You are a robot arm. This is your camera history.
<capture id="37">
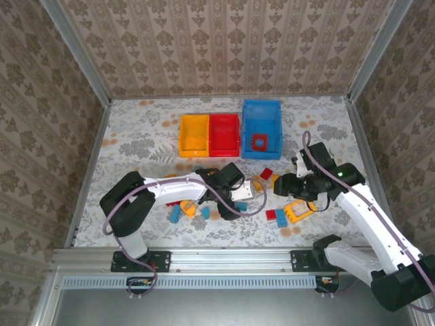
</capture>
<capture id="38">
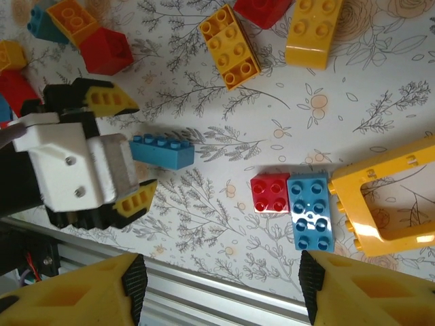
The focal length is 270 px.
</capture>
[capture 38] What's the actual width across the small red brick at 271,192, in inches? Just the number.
1.2
